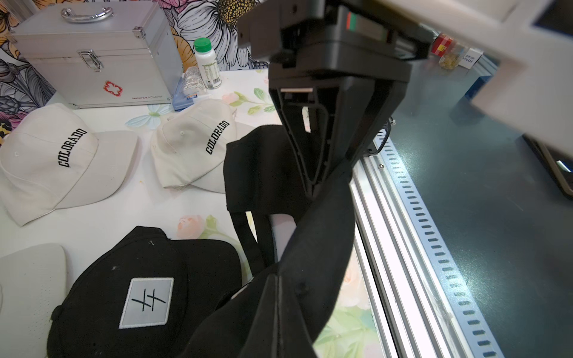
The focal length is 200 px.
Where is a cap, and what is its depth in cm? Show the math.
Location: (64, 166)
Edge pixels: (49, 105), (80, 205)
Apparent size = sqrt((80 - 49)**2 + (205 - 105)**2) = 105 px
Real size ~ 19.9 cm
Depth = focal length * real size / apparent size = 200 * 19.9 / 105 = 37.9 cm
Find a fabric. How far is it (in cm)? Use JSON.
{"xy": [158, 260], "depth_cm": 27.8}
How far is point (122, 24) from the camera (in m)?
0.405
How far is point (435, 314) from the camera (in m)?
0.291
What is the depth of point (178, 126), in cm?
38.2
